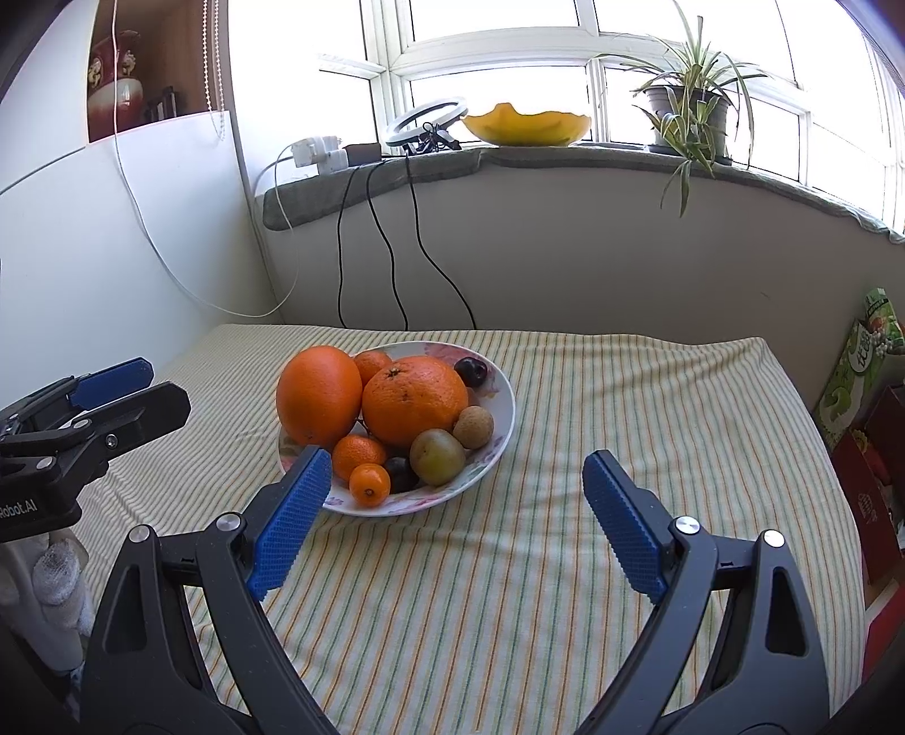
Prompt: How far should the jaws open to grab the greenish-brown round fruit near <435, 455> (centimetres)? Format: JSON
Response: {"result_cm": 3.2}

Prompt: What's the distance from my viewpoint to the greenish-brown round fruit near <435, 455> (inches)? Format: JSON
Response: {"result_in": 7.6}

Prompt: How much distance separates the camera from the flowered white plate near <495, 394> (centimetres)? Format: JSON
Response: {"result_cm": 25.6}

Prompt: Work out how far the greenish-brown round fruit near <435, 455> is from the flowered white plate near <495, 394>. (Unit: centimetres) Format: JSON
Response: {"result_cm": 8.0}

